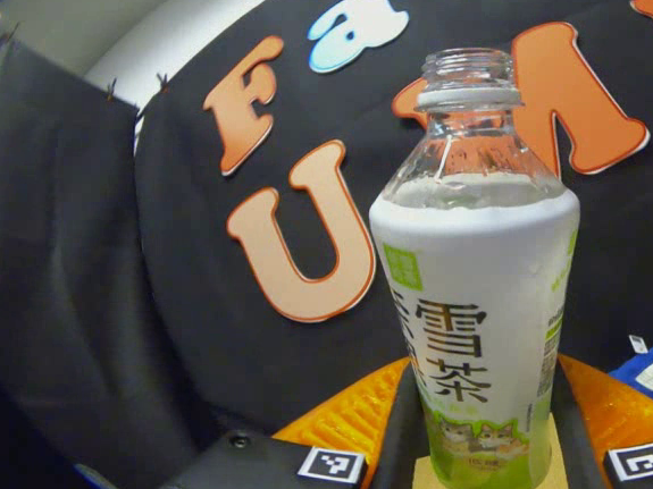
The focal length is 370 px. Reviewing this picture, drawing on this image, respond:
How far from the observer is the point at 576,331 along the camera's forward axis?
419 millimetres

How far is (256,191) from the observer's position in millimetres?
709

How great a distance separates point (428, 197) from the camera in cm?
8.0

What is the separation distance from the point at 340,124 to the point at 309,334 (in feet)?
1.349

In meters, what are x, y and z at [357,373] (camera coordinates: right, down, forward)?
(0.033, 0.243, 0.577)

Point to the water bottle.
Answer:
(476, 285)

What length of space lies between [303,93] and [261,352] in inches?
22.24

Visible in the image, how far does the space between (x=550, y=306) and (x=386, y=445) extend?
66 millimetres

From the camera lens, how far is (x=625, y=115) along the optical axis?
0.359 m

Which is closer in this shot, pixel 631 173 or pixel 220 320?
pixel 631 173

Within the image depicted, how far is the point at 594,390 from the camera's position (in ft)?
0.285

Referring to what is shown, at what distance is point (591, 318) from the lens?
1.338ft

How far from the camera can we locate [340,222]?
590 mm

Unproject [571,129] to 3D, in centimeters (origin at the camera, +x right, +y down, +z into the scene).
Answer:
(33.7, -18.5, 40.0)

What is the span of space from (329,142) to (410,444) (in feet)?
1.919

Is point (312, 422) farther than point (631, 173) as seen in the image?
No

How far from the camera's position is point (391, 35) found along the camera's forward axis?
22.66 inches

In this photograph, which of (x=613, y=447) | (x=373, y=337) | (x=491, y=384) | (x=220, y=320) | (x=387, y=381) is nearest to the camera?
(x=613, y=447)
